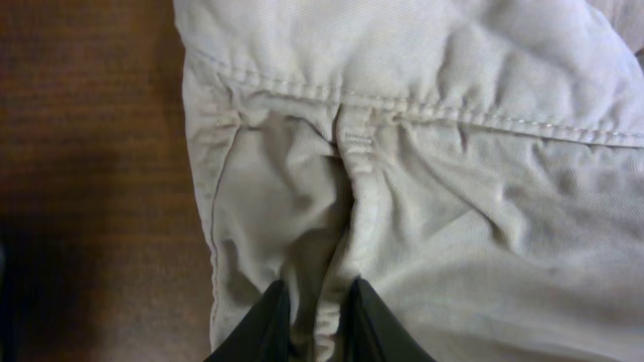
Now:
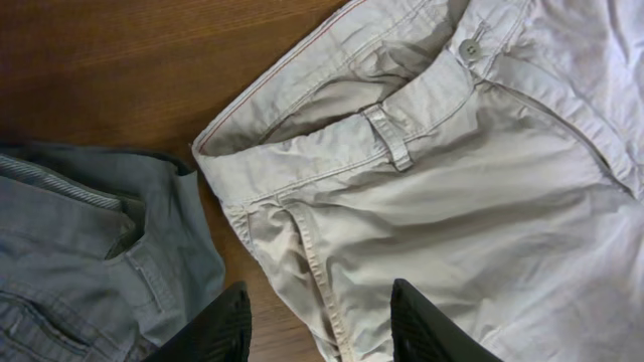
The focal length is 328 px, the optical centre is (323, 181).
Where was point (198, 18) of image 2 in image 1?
out of view
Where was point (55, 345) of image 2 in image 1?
out of view
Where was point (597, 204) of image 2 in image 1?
out of view
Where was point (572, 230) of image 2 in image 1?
out of view
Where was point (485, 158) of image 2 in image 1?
out of view
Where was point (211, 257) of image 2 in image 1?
out of view
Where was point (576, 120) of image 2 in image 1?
out of view
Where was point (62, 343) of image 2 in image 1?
out of view
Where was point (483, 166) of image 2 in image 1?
out of view
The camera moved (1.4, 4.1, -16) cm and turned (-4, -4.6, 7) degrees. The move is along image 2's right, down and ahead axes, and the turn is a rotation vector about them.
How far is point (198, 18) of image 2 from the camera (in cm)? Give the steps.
Same point in image 1: out of view, so can't triangulate
Depth ~ 26.8 cm
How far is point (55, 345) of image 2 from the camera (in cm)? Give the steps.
Same point in image 1: out of view, so can't triangulate
Depth ~ 23.3 cm
